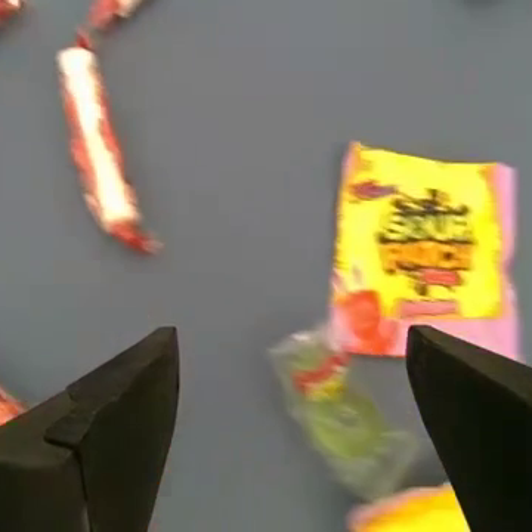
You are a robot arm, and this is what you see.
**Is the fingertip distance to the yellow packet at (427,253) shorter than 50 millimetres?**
No

